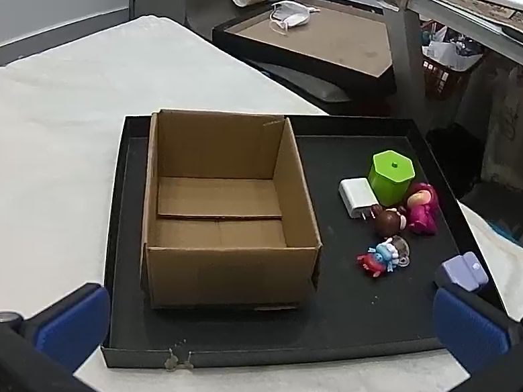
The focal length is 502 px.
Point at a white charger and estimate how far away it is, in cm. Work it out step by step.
Pixel: (356, 196)
Edges: (348, 178), (368, 217)
Size in pixels = √((368 − 348)² + (217 − 178)²) = 44 px
True size ≈ 5.8 cm
Depth = focal length × true size / size in pixels = 502 × 5.8 / 44 = 66.2 cm
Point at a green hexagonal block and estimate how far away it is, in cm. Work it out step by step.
Pixel: (393, 175)
Edges: (369, 168), (408, 188)
Size in pixels = √((408 − 369)² + (188 − 168)²) = 44 px
True size ≈ 5.7 cm
Depth = focal length × true size / size in pixels = 502 × 5.7 / 44 = 65.0 cm
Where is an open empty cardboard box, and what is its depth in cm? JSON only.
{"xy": [226, 210], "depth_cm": 59.1}
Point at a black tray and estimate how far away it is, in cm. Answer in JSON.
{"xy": [278, 337], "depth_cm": 48.2}
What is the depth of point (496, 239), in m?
0.62
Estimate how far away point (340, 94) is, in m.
0.90
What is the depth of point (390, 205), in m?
0.64
